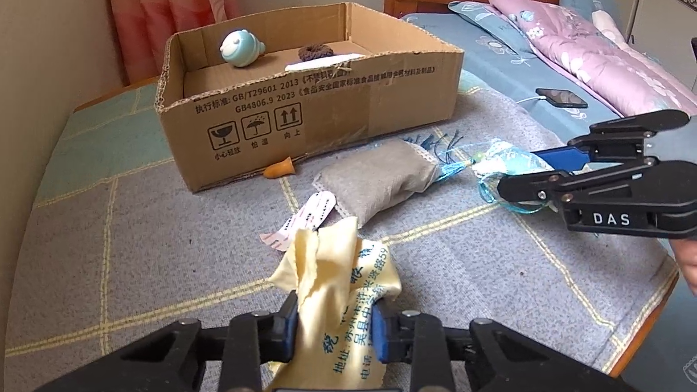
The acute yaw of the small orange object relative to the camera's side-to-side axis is 11°.
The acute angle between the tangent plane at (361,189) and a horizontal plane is 17°.
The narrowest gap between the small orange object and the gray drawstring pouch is 2 centimetres.
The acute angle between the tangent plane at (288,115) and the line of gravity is 0°.
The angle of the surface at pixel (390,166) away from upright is 80°.
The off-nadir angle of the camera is 45°.
